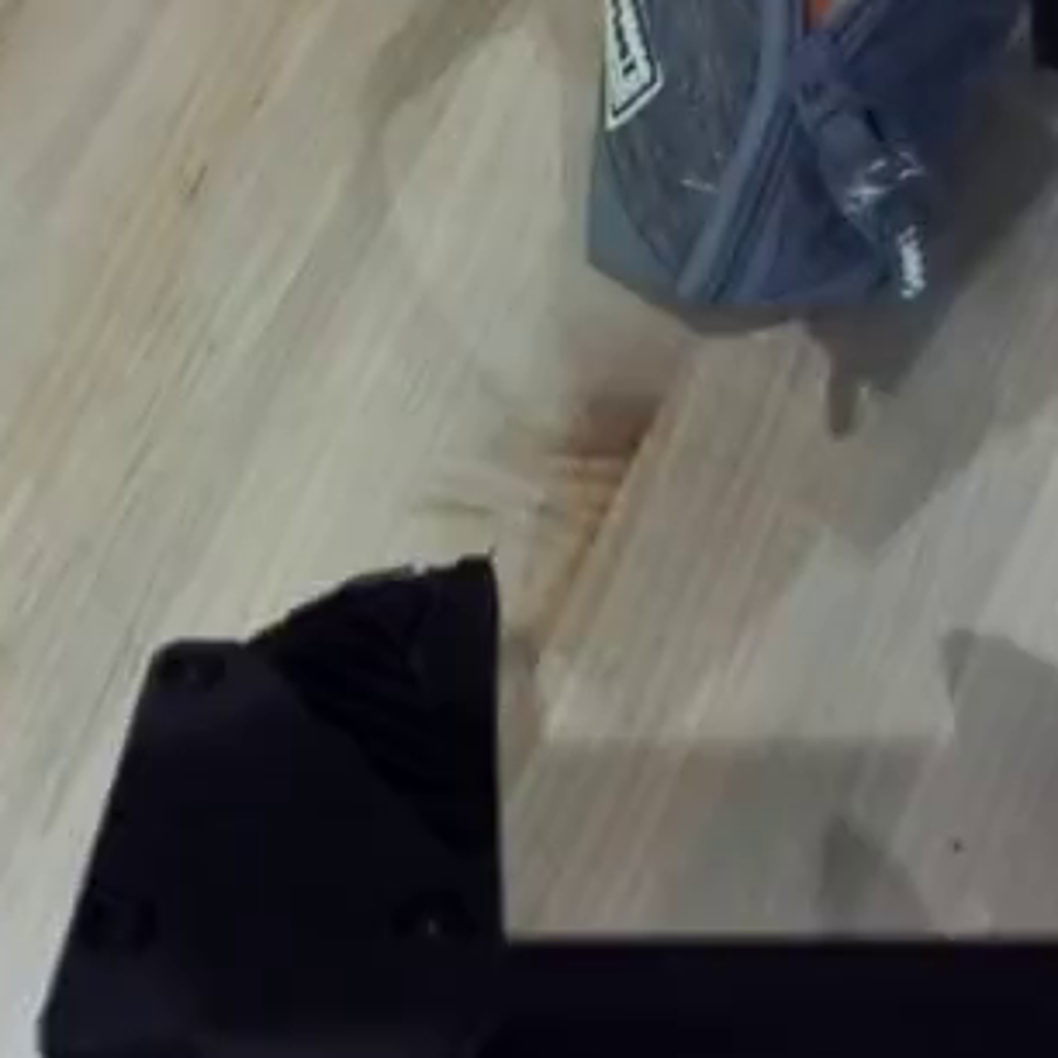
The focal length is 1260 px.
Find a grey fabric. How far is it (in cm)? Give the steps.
Position in the image: (762, 188)
Edge pixels: (621, 65), (966, 91)
Size in pixels = sqrt((966 - 621)**2 + (91 - 65)**2) = 346 px
Real size ~ 7.9 cm
Depth = focal length * real size / size in pixels = 1260 * 7.9 / 346 = 28.8 cm
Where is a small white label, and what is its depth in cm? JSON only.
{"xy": [630, 63], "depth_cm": 29.8}
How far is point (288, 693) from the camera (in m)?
0.154
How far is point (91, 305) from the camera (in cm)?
34.6
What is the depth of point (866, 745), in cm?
29.2
